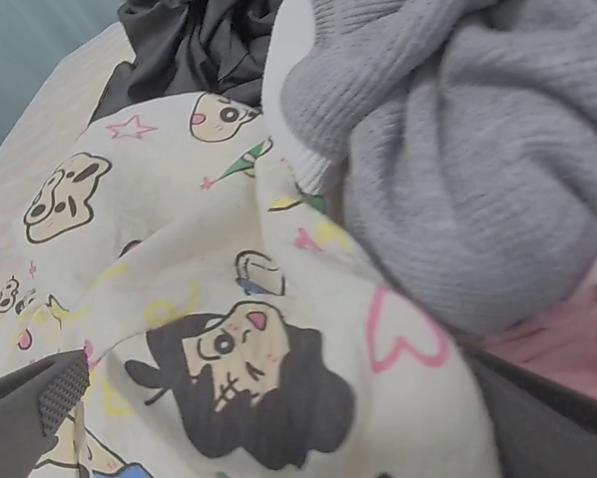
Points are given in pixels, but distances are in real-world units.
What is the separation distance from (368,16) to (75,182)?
0.456 feet

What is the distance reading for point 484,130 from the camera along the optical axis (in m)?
0.08

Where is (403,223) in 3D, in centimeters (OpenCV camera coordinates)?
(2.7, -0.4, 9.3)

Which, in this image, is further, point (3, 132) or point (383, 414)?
point (3, 132)

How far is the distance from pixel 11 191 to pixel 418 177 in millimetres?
568

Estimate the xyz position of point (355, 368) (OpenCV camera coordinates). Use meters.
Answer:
(0.013, 0.029, 0.082)

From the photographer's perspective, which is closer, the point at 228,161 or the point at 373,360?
the point at 373,360

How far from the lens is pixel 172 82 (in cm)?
20.1

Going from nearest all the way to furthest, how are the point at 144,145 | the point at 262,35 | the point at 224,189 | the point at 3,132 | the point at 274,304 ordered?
the point at 274,304
the point at 224,189
the point at 144,145
the point at 262,35
the point at 3,132

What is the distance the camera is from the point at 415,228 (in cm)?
9.1

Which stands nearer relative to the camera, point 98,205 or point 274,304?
point 274,304

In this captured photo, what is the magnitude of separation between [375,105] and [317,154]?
26 mm

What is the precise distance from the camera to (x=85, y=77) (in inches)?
23.30

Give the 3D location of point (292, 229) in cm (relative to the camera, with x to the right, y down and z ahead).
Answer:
(-0.2, -0.3, 11.3)

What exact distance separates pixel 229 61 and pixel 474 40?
0.15 meters

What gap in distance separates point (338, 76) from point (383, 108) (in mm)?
17

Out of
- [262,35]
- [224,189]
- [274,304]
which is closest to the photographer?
[274,304]

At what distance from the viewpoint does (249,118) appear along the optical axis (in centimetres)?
17.6

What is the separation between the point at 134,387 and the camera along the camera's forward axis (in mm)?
92

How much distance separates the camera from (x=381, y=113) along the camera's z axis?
9.9cm

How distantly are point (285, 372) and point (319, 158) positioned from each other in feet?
0.21

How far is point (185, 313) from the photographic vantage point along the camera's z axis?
0.10 m

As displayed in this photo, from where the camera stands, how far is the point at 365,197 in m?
0.10
